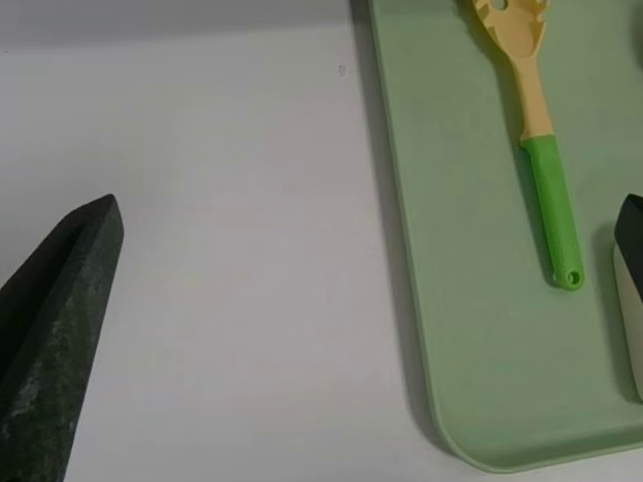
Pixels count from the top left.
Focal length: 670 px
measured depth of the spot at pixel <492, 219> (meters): 0.332
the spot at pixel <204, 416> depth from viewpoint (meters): 0.297
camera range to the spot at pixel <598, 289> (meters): 0.337
